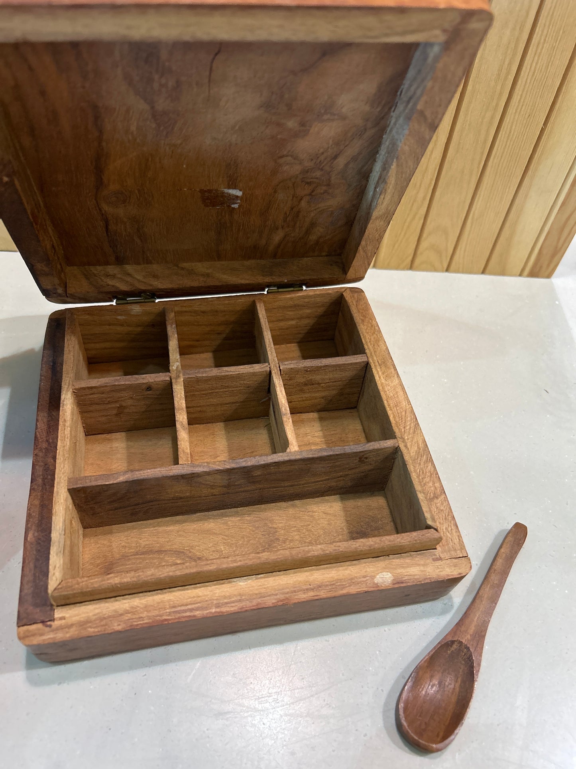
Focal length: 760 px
I need to know: is the wooden spoon over 28 inches from the camera?
No.
What's the as-the-crow-flies distance from the spot at x=256, y=411 to the wooden spoon at x=455, y=662? [inches] Don't use digits.
Five inches.
i need the depth for the spot at x=546, y=546
[inches] Don't use digits.
Thirteen inches.
What distance is the spot at x=256, y=411 from the camera at? [inches] Don't use digits.
Fourteen inches.
